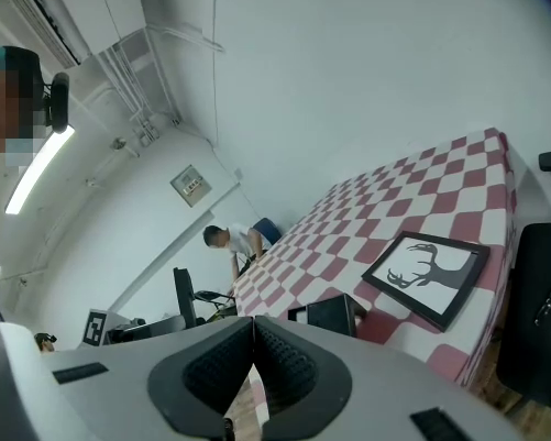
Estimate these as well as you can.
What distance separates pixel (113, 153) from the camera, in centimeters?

175.3 centimeters

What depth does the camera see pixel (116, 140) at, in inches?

59.1 inches

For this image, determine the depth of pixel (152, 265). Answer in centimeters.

217.0 centimeters

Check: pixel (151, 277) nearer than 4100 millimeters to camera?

yep

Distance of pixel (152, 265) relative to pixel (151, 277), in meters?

0.210 meters

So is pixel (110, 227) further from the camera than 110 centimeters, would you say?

yep

